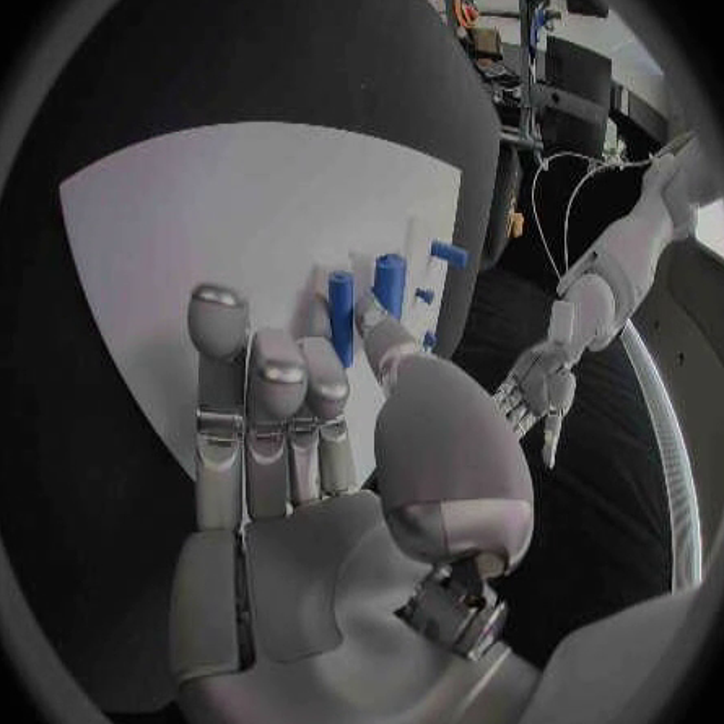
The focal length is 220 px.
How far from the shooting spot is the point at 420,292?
0.793 feet

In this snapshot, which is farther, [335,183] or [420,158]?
[420,158]

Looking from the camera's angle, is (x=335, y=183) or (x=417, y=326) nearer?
(x=335, y=183)

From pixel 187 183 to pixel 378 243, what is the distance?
13.9cm

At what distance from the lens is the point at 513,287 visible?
207.1 centimetres

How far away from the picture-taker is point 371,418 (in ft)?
0.940

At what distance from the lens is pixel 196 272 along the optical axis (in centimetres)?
7.6

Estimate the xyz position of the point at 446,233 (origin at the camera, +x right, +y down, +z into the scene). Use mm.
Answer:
(121, -147, 279)

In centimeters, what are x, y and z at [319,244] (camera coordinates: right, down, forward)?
(-2.6, -5.8, 12.6)

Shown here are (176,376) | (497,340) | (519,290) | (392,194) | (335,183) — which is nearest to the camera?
(176,376)

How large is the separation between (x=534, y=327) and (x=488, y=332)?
568mm

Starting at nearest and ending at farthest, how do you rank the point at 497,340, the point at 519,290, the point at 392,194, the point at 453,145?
the point at 392,194
the point at 453,145
the point at 497,340
the point at 519,290

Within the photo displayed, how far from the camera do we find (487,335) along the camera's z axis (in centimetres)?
145.6

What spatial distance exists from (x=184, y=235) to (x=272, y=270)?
4.8cm

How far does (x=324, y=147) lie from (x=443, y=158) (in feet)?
0.632

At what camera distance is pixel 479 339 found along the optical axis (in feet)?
4.689

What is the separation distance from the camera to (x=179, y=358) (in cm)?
8.1

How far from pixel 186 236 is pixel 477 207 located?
51.1 cm

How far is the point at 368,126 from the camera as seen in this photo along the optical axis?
11.9 cm

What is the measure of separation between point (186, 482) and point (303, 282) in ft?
0.419

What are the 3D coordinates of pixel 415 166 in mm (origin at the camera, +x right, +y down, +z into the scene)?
(51, -147, 171)

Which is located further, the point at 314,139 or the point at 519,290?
the point at 519,290

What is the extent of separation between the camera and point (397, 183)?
160 mm
